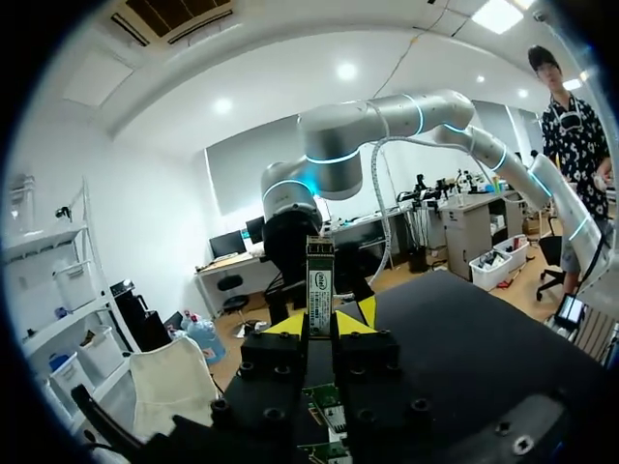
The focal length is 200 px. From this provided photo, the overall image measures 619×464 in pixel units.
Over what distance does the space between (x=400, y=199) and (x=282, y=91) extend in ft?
6.549

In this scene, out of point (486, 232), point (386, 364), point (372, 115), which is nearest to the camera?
point (386, 364)

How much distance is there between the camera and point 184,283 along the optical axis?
213.7cm

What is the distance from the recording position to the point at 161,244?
1.889 meters

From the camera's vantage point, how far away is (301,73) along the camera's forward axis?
1760 millimetres

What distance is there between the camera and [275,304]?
0.252m

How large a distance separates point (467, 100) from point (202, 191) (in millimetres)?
3485

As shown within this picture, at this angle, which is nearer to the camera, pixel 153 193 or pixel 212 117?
pixel 153 193

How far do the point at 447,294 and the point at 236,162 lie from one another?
3200 millimetres

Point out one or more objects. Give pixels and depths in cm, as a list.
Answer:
- optical module [319, 275]: 10.7 cm

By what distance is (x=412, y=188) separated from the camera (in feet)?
9.301

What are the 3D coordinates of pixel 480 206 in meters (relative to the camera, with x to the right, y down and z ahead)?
(1.553, -0.291, 1.493)

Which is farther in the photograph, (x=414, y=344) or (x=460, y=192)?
(x=460, y=192)

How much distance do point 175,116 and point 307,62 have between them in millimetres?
1604

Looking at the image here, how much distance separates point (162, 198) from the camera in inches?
79.74

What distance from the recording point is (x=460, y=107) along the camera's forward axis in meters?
0.332

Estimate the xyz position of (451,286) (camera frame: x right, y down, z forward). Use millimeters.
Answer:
(399, 151, 508)

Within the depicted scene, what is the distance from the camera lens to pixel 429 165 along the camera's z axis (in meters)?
2.743
